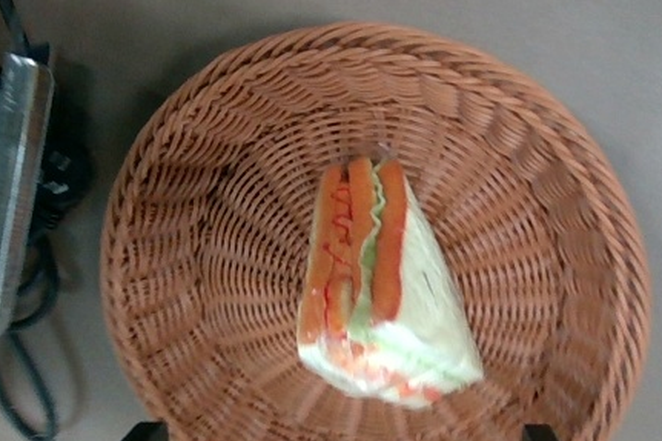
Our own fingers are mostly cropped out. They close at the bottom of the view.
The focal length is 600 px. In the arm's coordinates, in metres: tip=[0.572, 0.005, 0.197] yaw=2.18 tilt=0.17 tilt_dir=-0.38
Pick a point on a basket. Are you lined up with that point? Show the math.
Basket: pixel (526, 234)
Spot straight below the gripper: (386, 333)
Gap right in the picture ≈ 0.060 m
Gap up in the picture ≈ 0.009 m
Picture right, in the arm's axes = (cos(yaw), sin(yaw)) = (cos(2.18), sin(2.18)) = (-0.572, 0.820)
Picture up, in the arm's axes = (-sin(yaw), cos(yaw)) = (-0.820, -0.572)
Move = gap right * picture right + gap up * picture up = 0.060 * (-0.572, 0.820) + 0.009 * (-0.820, -0.572) = (-0.042, 0.044) m
Goal = tip + move = (0.572, 0.005) + (-0.042, 0.044) = (0.530, 0.049) m
Distance to move = sqrt((-0.042)^2 + 0.044^2) = 0.061 m
Lined up (within 0.02 m)? 0.061 >= 0.02, so no
